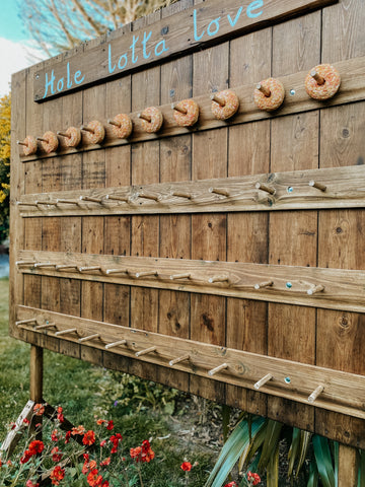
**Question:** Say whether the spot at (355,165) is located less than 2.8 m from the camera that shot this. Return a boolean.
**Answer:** true

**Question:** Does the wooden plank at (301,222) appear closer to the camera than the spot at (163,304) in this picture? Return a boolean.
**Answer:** true

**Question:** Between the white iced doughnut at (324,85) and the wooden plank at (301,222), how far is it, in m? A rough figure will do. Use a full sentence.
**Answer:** The wooden plank at (301,222) and the white iced doughnut at (324,85) sit about 0.3 m from each other.

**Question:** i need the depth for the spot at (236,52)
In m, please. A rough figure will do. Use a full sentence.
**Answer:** The spot at (236,52) has a depth from the camera of 1.4 m.

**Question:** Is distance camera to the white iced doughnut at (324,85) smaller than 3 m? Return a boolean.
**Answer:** true

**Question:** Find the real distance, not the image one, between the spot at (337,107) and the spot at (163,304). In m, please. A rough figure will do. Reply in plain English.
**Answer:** Straight-line distance, the spot at (337,107) to the spot at (163,304): 0.7 m.

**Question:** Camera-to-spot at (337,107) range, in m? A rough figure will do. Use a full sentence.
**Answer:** The range from the camera to the spot at (337,107) is 1.3 m.

